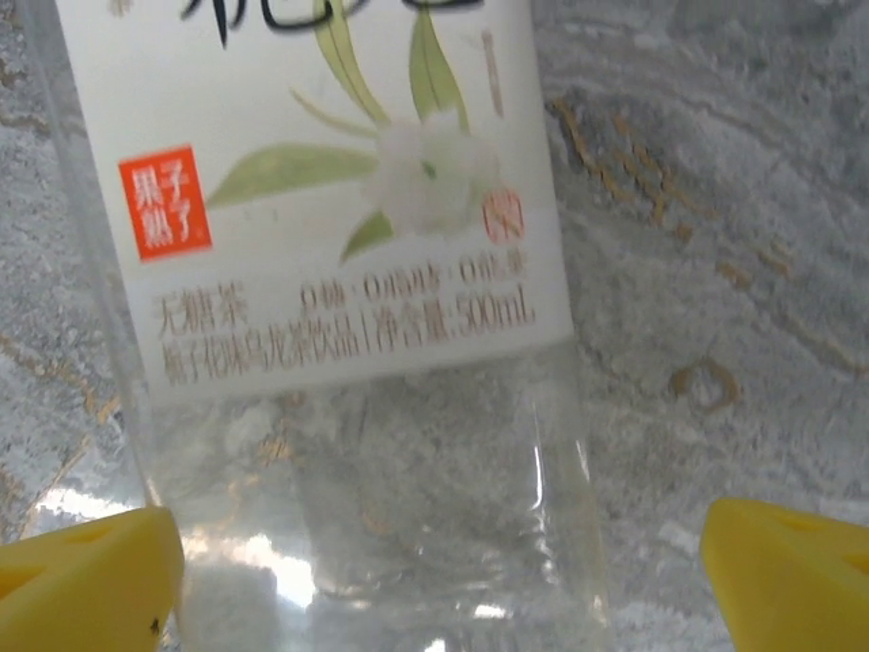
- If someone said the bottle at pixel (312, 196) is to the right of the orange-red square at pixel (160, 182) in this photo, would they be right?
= yes
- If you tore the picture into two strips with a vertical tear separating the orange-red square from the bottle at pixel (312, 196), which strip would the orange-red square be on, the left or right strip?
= left
